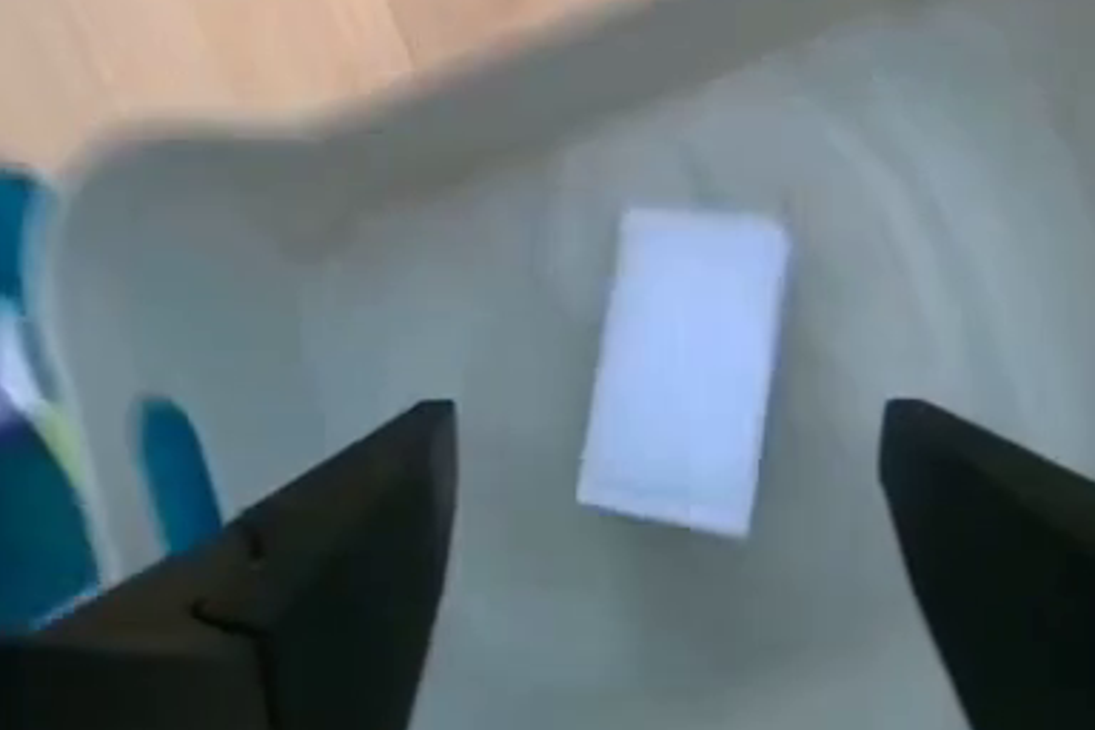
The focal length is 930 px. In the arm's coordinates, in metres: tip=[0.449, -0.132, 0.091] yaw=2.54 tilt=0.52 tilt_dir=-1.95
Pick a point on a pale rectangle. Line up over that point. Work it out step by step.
Pale rectangle: at (682, 369)
Where the gripper would land: (697, 429)
Offset right in the picture: about -0.003 m
Offset up in the picture: about 0.014 m
Picture right, in the arm's axes = (cos(yaw), sin(yaw)) = (cos(2.54), sin(2.54)) = (-0.824, 0.566)
Picture up, in the arm's axes = (-sin(yaw), cos(yaw)) = (-0.566, -0.824)
Move = offset right * picture right + offset up * picture up = -0.003 * (-0.824, 0.566) + 0.014 * (-0.566, -0.824) = (-0.005, -0.013) m
New position = tip + move = (0.449, -0.132) + (-0.005, -0.013) = (0.444, -0.145) m
Length of the move = sqrt((-0.005)^2 + (-0.013)^2) = 0.014 m
Lined up before moving (within 0.02 m)? 0.014 < 0.02, so yes
